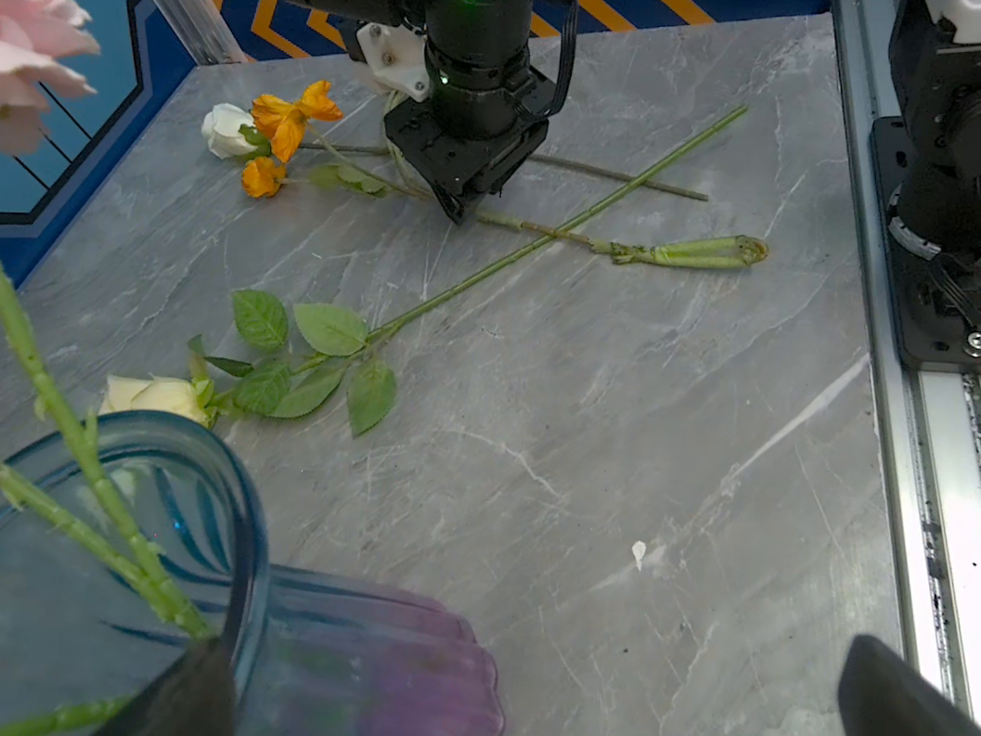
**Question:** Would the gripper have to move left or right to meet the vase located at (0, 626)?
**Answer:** The answer is left.

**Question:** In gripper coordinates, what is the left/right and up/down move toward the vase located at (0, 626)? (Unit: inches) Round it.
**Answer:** Shift 5 in to the left and 2 in down.

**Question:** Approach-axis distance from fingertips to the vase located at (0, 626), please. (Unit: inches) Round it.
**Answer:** 2 in from the fingertips.

